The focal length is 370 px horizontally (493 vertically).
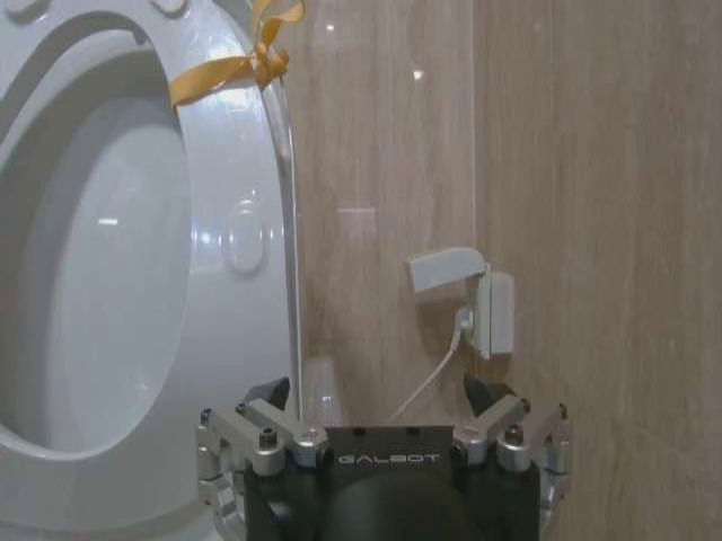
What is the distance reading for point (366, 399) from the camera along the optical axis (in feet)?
2.219

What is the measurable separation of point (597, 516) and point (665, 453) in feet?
0.330

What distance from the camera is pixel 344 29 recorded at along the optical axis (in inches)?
27.16

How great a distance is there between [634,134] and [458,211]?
416 millimetres

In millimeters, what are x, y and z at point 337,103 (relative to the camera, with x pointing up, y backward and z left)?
(248, -686, 51)

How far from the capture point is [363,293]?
2.238 ft

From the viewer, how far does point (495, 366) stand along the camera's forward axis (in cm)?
55.6

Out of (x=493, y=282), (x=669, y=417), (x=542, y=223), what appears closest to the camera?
(x=669, y=417)

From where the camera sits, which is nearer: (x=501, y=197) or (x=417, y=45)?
(x=501, y=197)

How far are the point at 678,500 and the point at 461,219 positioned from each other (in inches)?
19.66

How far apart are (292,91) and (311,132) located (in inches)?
2.69

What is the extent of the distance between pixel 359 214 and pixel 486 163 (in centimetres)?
23.5

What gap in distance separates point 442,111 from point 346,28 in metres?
0.216

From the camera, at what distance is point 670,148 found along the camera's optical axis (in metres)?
0.255

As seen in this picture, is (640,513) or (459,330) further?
(459,330)

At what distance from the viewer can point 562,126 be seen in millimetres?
374

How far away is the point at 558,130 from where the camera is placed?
0.381m

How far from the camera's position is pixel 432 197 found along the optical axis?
0.698m

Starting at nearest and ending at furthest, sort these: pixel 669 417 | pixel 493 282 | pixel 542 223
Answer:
pixel 669 417, pixel 542 223, pixel 493 282

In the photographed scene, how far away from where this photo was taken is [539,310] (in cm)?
42.0

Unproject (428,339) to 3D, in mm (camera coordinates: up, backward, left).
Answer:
(-85, -689, -119)

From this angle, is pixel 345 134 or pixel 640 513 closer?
pixel 640 513

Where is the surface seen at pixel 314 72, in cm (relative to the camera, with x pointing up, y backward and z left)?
(29.0, -68.3, 9.5)
